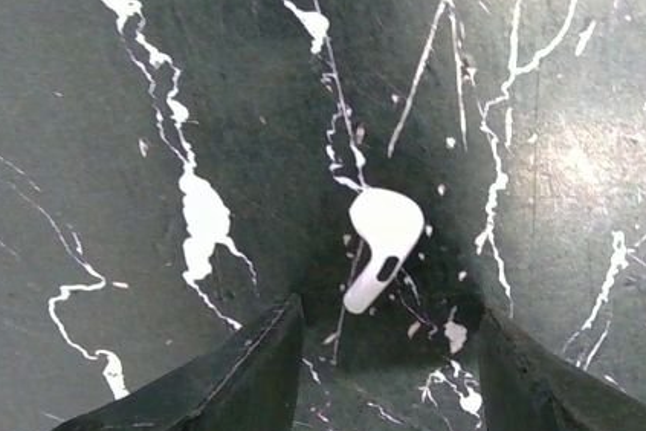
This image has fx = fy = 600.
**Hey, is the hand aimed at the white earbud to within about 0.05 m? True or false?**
true

